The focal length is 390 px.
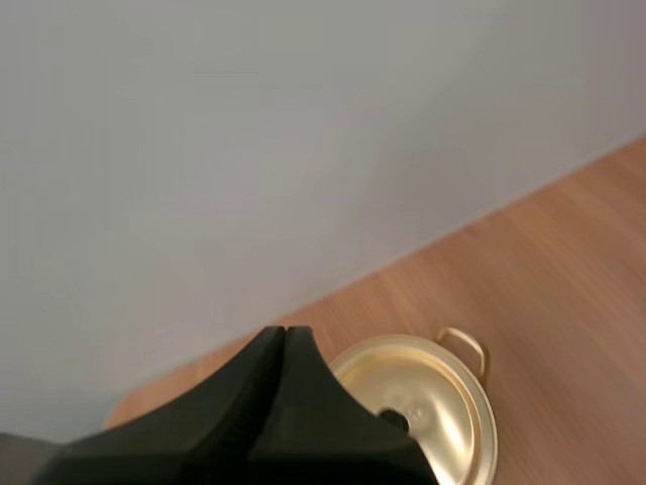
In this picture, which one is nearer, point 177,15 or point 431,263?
point 177,15

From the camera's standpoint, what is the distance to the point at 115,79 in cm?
25.0

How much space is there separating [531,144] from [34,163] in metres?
0.479

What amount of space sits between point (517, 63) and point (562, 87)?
0.082 meters

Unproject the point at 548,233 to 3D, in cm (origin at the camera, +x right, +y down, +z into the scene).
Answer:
(26.9, -0.9, 48.1)

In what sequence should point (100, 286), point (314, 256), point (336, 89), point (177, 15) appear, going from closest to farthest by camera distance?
1. point (177, 15)
2. point (336, 89)
3. point (100, 286)
4. point (314, 256)

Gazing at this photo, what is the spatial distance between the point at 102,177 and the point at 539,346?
442mm

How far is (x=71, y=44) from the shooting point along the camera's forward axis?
0.229 metres

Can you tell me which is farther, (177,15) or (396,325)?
(396,325)

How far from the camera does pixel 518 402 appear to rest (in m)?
0.390

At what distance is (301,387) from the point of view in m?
0.078

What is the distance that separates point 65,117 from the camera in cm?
25.6

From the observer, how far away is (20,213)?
29.5cm

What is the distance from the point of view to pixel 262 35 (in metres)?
0.262

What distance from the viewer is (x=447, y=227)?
0.518m

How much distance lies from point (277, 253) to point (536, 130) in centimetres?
32.0

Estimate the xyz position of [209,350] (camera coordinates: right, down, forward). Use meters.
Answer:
(-0.164, 0.148, 0.533)

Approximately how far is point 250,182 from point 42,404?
1.349ft

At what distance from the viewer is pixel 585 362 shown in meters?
0.392

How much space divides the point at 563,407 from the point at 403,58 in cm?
35.6

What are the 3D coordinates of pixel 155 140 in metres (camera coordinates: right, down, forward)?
(-0.129, -0.075, 0.289)

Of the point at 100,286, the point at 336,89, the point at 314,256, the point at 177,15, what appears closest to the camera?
the point at 177,15

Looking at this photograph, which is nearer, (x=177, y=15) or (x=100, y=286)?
(x=177, y=15)
